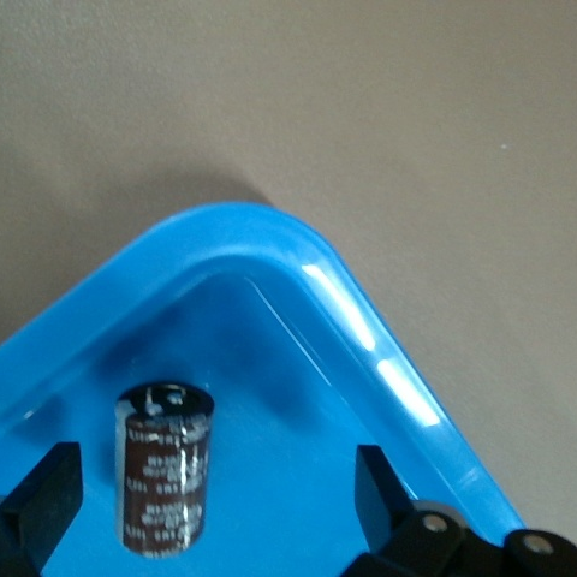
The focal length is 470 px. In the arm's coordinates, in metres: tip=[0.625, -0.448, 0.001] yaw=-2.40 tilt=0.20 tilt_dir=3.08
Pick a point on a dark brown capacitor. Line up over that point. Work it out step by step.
Dark brown capacitor: at (165, 417)
Going straight down, the gripper lands at: (218, 465)
Gap right in the image ~ -0.016 m
Gap up in the image ~ 0.032 m
Image right, in the arm's axes = (cos(yaw), sin(yaw)) = (cos(-2.40), sin(-2.40)) = (-0.737, -0.675)
Image up, in the arm's axes = (-sin(yaw), cos(yaw)) = (0.675, -0.737)
Move = gap right * image right + gap up * image up = -0.016 * (-0.737, -0.675) + 0.032 * (0.675, -0.737) = (0.033, -0.013) m
Target = tip + move = (0.625, -0.448) + (0.033, -0.013) = (0.658, -0.461) m
Length of the move = sqrt(0.033**2 + (-0.013)**2) = 0.035 m
Lined up before the move (within 0.02 m)? 0.035 >= 0.02, so no
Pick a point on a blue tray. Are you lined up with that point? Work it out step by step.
Blue tray: at (232, 301)
Going straight down, the gripper lands at: (218, 465)
Gap right in the image ~ 0.007 m
Gap up in the image ~ 0.061 m
Image right, in the arm's axes = (cos(yaw), sin(yaw)) = (cos(-2.40), sin(-2.40)) = (-0.737, -0.675)
Image up, in the arm's axes = (-sin(yaw), cos(yaw)) = (0.675, -0.737)
Move = gap right * image right + gap up * image up = 0.007 * (-0.737, -0.675) + 0.061 * (0.675, -0.737) = (0.036, -0.050) m
Target = tip + move = (0.625, -0.448) + (0.036, -0.050) = (0.661, -0.498) m
Length of the move = sqrt(0.036**2 + (-0.050)**2) = 0.062 m
Lined up (within 0.02 m)? 0.062 >= 0.02, so no
